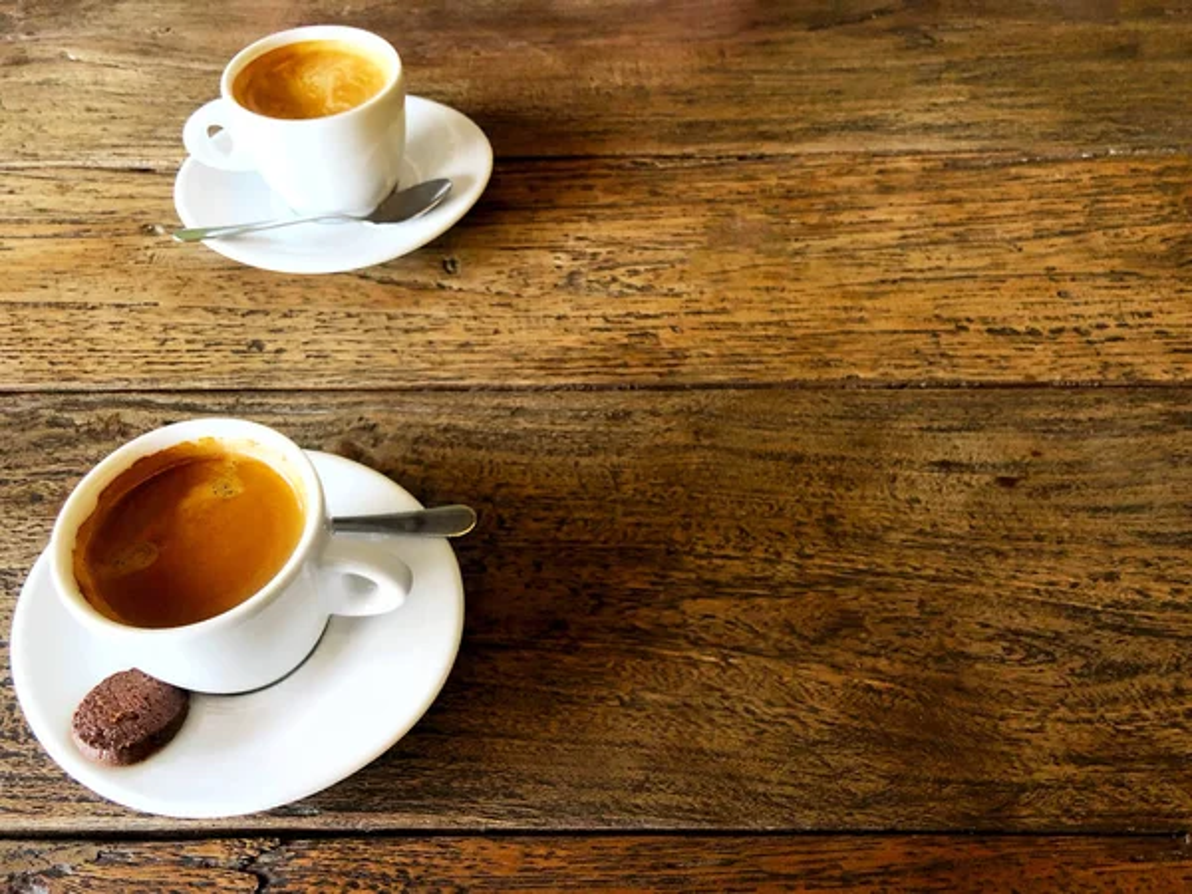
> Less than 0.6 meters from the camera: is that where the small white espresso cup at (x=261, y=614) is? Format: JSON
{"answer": true}
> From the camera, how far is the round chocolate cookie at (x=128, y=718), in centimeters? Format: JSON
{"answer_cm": 48}
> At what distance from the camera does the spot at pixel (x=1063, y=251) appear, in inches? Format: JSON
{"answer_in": 25}
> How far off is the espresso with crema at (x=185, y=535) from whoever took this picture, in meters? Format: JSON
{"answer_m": 0.50}
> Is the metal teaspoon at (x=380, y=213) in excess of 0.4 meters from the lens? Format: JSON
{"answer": true}
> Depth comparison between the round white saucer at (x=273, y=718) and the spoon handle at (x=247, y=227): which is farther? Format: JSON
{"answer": "spoon handle"}
